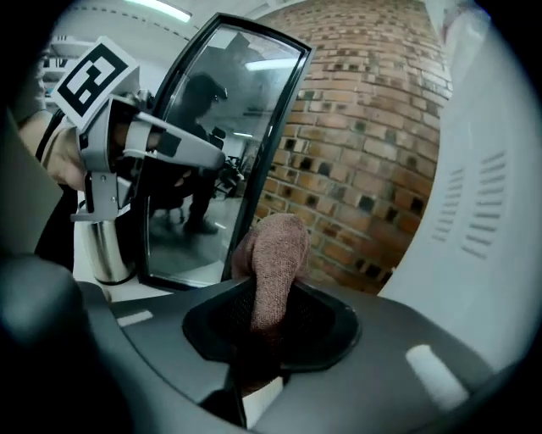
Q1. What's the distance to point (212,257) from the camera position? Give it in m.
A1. 0.414 metres

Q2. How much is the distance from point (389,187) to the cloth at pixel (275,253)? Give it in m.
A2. 0.421 metres

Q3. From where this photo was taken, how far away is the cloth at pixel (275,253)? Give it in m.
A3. 0.099 metres

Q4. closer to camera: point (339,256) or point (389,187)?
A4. point (389,187)

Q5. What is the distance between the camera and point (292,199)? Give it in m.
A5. 0.479 metres

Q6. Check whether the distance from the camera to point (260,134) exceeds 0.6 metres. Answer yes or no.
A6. no

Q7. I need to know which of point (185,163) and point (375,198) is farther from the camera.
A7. point (375,198)

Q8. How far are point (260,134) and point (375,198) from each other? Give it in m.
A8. 0.395 metres

